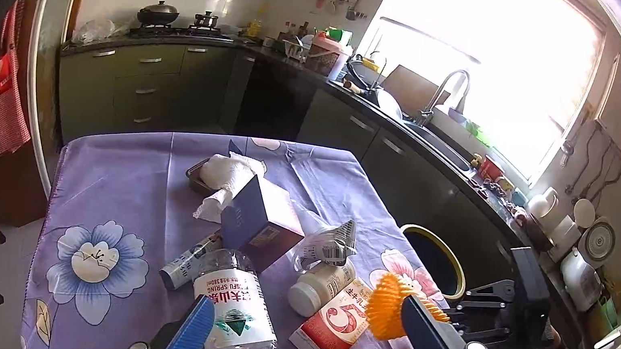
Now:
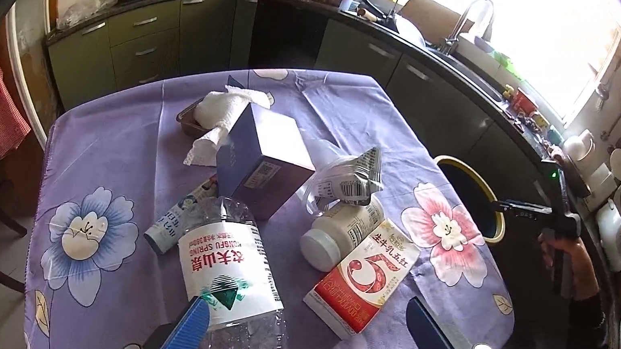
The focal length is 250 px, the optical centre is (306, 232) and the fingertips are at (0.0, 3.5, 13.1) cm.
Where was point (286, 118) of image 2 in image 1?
[282, 192]
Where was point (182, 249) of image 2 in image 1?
[197, 287]
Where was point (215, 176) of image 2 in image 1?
[219, 231]
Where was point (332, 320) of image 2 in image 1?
out of view
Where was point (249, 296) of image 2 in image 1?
[253, 327]
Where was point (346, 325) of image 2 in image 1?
out of view
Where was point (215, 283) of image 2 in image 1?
[228, 314]
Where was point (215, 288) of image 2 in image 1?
[228, 318]
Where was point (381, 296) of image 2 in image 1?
[353, 336]
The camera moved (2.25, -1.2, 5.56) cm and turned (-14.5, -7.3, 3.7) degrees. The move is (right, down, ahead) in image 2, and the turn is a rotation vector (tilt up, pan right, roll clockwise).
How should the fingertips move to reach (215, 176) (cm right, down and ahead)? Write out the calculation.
In image 1: (219, 231)
Lens distortion: small
Corrected for the turn = (219, 231) rotated by (14.5, 7.3, -3.7) degrees = (250, 172)
Shift in x = 250 - 215 = 35 px
Pixels from centre = 250 - 306 = -56 px
Depth = (focal length × move right - pixels from centre × move ahead) / shift = (250 × 2.25 - (-56) × 5.56) / 35 = (562.5 - (-311.36)) / 35 = 873.86 / 35 = 25.0 cm
Right of the camera ≈ -9.8 cm
Down from the camera ≈ -6.0 cm
Offset = (right, down, depth) - fingertips = (-9.8, -6.0, 25.0) - (0.0, 3.5, 13.1) = (-9.8, -9.5, 11.9) cm
Is that point where the fingertips would close? no
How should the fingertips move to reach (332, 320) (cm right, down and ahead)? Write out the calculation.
In image 1: out of view, so can't triangulate
Depth by eye ≈ 19.5 cm
Right of the camera ≈ 2.1 cm
Down from the camera ≈ 7.2 cm
Offset = (right, down, depth) - fingertips = (2.1, 7.2, 19.5) - (0.0, 3.5, 13.1) = (2.1, 3.7, 6.4) cm
Is that point where the fingertips would close? no
